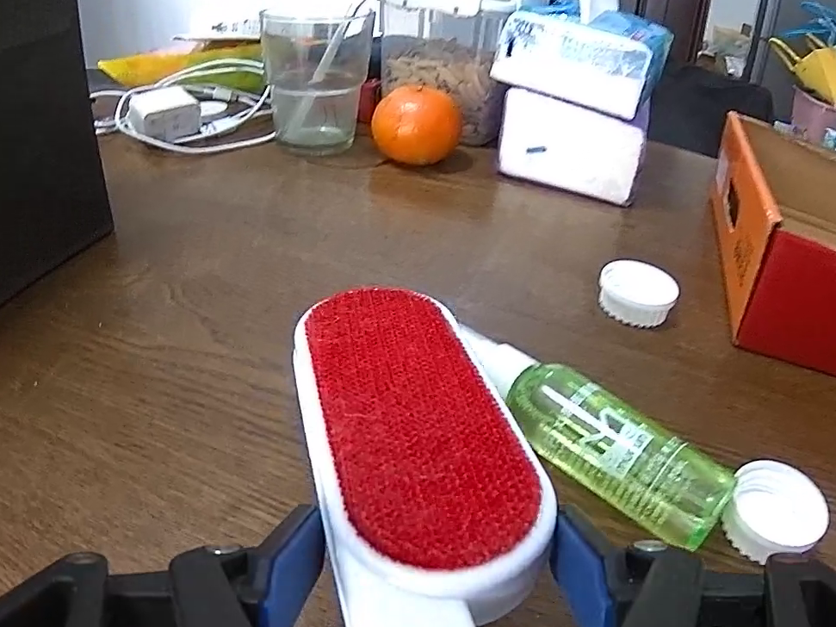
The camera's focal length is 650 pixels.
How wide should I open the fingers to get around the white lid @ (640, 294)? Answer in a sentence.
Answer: A gripper closing on the white lid @ (640, 294) needs an opening of about 4.0cm.
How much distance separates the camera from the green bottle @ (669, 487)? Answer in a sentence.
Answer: In camera coordinates, the green bottle @ (669, 487) has a depth of 19.8cm.
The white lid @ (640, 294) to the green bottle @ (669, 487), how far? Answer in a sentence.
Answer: The distance separating the white lid @ (640, 294) and the green bottle @ (669, 487) is roughly 14.0cm.
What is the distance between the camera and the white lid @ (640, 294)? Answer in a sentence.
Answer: From where the picture was taken, the white lid @ (640, 294) is about 31.3cm away.
